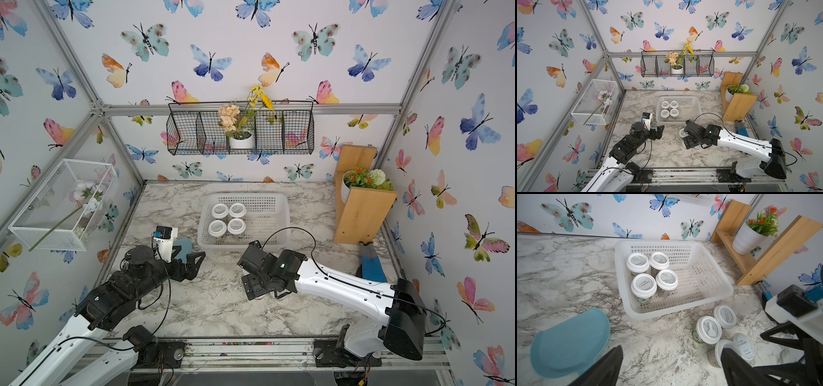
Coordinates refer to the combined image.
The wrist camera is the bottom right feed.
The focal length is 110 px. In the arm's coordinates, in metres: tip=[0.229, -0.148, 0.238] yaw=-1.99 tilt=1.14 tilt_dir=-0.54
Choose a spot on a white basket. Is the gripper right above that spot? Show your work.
White basket: pixel (707, 280)
Going straight down, the gripper lands at: (647, 370)
Offset right in the image ~ 0.192 m
Offset up in the image ~ 0.272 m
Image right, in the arm's axes = (cos(yaw), sin(yaw)) = (cos(-1.99), sin(-1.99)) = (-0.407, -0.913)
Image up, in the arm's axes = (-sin(yaw), cos(yaw)) = (0.913, -0.407)
Move = offset right * image right + offset up * image up = 0.192 * (-0.407, -0.913) + 0.272 * (0.913, -0.407) = (0.170, -0.286) m
Goal = tip + move = (0.229, -0.148) + (0.170, -0.286) = (0.399, -0.434) m
Length of the move = sqrt(0.170**2 + (-0.286)**2) = 0.333 m
Lined up (within 0.02 m)? 0.333 >= 0.02, so no
